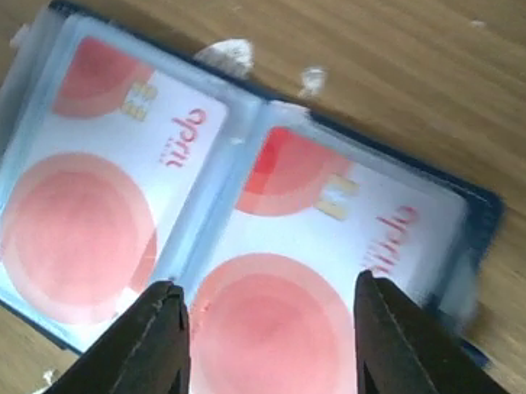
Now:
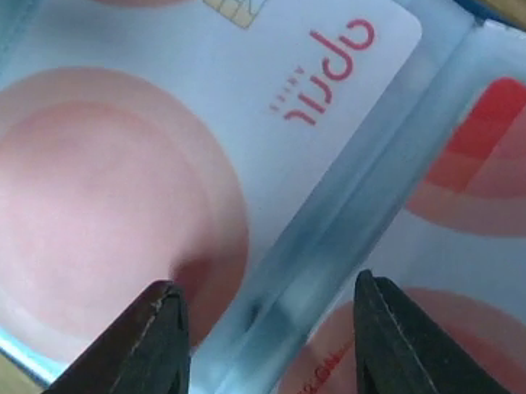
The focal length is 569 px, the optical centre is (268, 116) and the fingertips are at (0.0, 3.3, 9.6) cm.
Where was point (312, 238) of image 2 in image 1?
[188, 230]
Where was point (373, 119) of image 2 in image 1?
[210, 160]
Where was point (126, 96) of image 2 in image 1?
[87, 165]
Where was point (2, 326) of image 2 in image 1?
[33, 306]
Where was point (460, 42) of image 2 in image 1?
[257, 113]
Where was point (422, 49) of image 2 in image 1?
[234, 120]
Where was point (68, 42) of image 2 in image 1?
[57, 141]
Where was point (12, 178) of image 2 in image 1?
[33, 219]
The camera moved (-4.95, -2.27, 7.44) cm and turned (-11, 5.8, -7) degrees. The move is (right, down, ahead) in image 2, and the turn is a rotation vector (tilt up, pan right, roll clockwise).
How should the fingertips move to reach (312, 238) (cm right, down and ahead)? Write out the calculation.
In image 1: (188, 230)
Lens distortion: small
With the camera's turn undone = (188, 230) rotated by (11, -5.8, 7) degrees = (123, 107)
Disparity in x = 123 - 312 = -189 px
Pixels from centre = 123 - 268 = -145 px
Depth = (focal length * move right - pixels from centre * move ahead) / disparity = (569 * (-4.95) - (-145) * 7.44) / (-189) = (-2816.55 - (-1078.8)) / (-189) = -1737.75 / (-189) = 9.2 cm
Right of the camera = (x - centre x) * depth / focal length = (312 - 268) * 9.2 / 569 = 0.7 cm
Down from the camera = (y - centre y) * depth / focal length = (238 - 116) * 9.2 / 569 = 2.0 cm
From the fingertips = (right, down, depth) - fingertips = (0.7, 2.0, 9.2) - (0.0, 3.3, 9.6) = (0.7, -1.3, -0.4) cm
Between the fingers? maybe
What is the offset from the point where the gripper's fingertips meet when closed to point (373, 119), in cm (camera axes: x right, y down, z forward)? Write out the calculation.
In image 1: (210, 160)
Lens distortion: small
With the camera's turn undone = (210, 160) rotated by (11, -5.8, 7) degrees = (152, 39)
Disparity in x = 152 - 373 = -221 px
Pixels from centre = 152 - 268 = -116 px
Depth = (focal length * move right - pixels from centre * move ahead) / disparity = (569 * (-4.95) - (-116) * 7.44) / (-221) = (-2816.55 - (-863.04)) / (-221) = -1953.51 / (-221) = 8.8 cm
Right of the camera = (x - centre x) * depth / focal length = (373 - 268) * 8.8 / 569 = 1.6 cm
Down from the camera = (y - centre y) * depth / focal length = (119 - 116) * 8.8 / 569 = 0.0 cm
From the fingertips = (right, down, depth) - fingertips = (1.6, 0.0, 8.8) - (0.0, 3.3, 9.6) = (1.6, -3.3, -0.8) cm
Between the fingers? no
